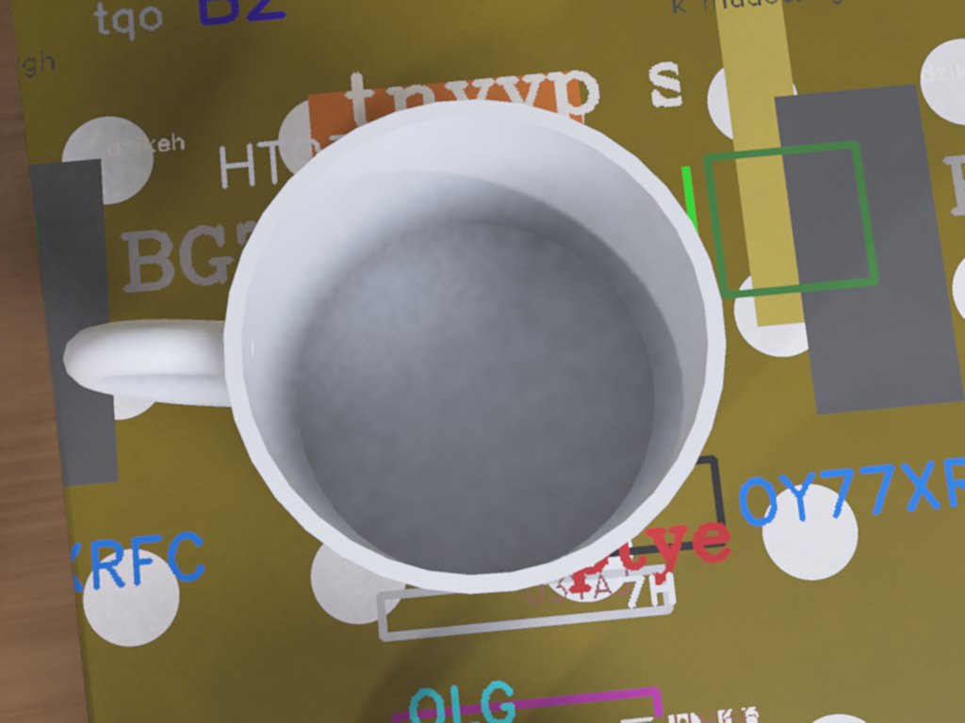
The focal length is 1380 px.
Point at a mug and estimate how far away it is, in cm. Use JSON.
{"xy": [455, 346], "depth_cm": 31.3}
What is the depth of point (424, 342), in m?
0.313
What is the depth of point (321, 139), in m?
0.325
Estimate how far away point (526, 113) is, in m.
0.245
